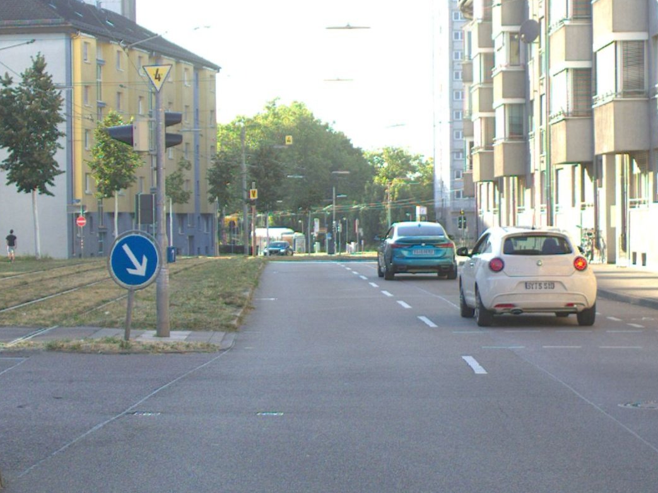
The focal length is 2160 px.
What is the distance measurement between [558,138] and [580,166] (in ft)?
15.5

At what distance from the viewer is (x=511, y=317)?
3061cm

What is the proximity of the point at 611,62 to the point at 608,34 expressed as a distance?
31.7 inches

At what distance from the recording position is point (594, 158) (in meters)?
63.2

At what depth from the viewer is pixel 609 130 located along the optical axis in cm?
6318

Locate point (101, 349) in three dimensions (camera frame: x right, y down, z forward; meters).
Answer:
(-2.50, 1.13, 23.79)

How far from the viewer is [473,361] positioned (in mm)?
23152

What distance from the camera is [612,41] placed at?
63071mm

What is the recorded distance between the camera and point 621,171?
62.4 m

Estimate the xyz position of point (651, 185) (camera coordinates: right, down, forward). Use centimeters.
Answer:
(848, -161, 5684)

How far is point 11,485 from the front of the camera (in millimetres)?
11589

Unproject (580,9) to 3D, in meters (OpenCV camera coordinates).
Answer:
(7.61, -7.14, 65.60)

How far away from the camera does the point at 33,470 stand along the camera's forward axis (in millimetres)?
12790

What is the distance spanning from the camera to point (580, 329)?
29898mm

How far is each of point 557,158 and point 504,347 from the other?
5238cm
